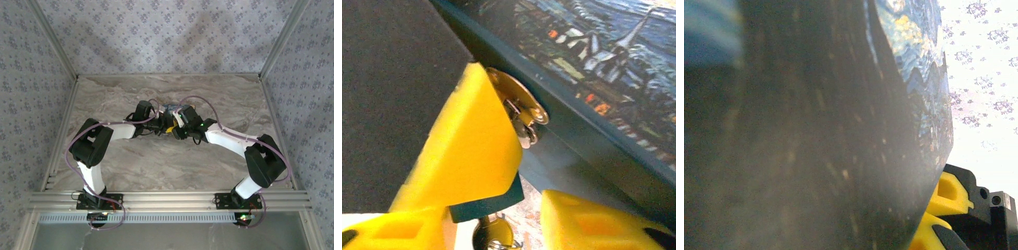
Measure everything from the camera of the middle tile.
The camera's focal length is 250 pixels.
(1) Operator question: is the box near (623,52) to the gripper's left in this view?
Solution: No.
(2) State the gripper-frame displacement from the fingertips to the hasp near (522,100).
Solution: Right: 6 millimetres, up: 44 millimetres, back: 4 millimetres.
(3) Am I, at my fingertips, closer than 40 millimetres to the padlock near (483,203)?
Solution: Yes.
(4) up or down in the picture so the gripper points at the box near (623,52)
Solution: Up.
